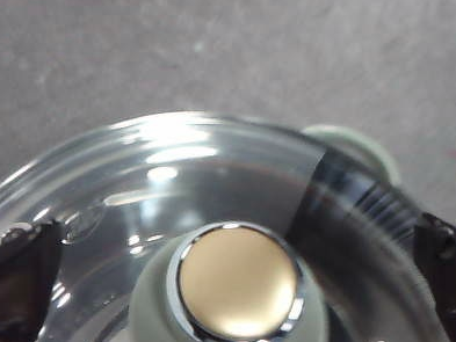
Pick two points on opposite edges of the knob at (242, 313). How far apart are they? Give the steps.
Actual size ≈ 7.0 cm
Edges: (129, 313), (325, 313)
Apparent size = 325 − 129 = 196 px
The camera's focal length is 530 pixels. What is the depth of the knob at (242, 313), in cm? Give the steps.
Distance = focal length × actual size / apparent size = 530 × 7.0 / 196 = 18.9 cm
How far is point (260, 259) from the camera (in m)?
0.181
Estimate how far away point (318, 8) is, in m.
0.606
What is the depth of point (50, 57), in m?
0.504
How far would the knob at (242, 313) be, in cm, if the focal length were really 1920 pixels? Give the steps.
Distance = focal length × actual size / apparent size = 1920 × 7.0 / 196 = 68.6 cm
